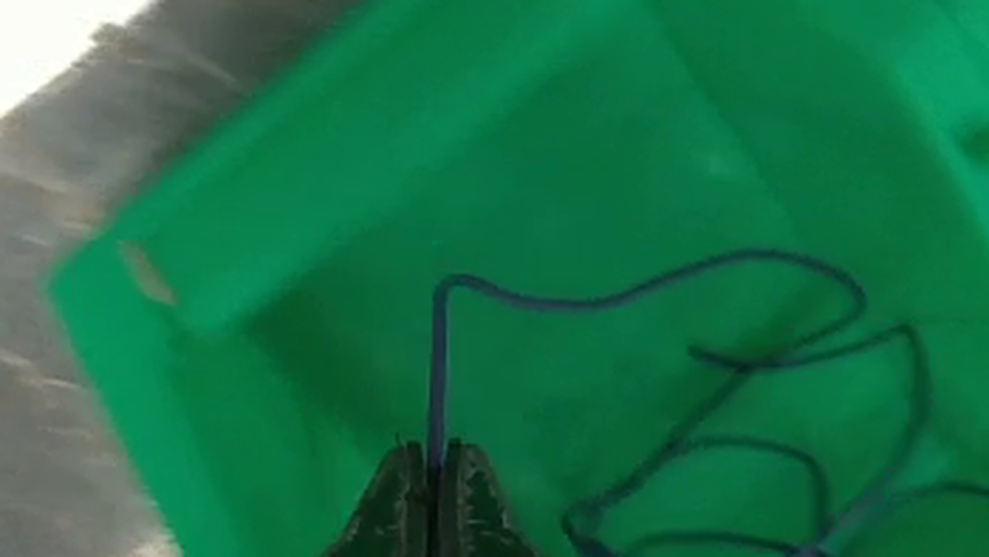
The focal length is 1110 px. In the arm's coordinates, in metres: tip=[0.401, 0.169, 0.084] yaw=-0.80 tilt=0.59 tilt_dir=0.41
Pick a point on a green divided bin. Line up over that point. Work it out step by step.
Green divided bin: pixel (750, 18)
Where the gripper would land: (353, 325)
Error right in the picture ≈ 0.053 m
Error up in the picture ≈ 0.059 m
Picture right, in the arm's axes = (cos(yaw), sin(yaw)) = (cos(-0.80), sin(-0.80)) = (0.697, -0.717)
Picture up, in the arm's axes = (-sin(yaw), cos(yaw)) = (0.717, 0.697)
Move = error right × picture right + error up × picture up = 0.053 × (0.697, -0.717) + 0.059 × (0.717, 0.697) = (0.079, 0.003) m
Target = tip + move = (0.401, 0.169) + (0.079, 0.003) = (0.480, 0.172) m
Length of the move = √(0.079² + 0.003²) = 0.079 m
Lined up before the move (within 0.02 m)? 0.079 ≥ 0.02, so no
